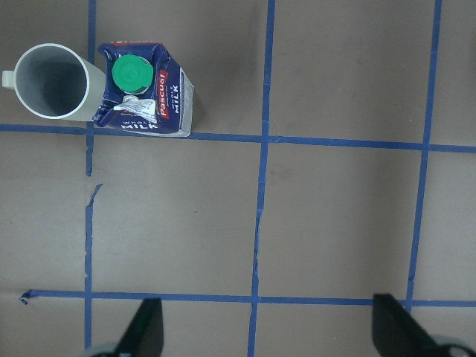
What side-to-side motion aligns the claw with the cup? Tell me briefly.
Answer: Just about 10.2 in left.
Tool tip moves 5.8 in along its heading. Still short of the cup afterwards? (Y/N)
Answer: Y
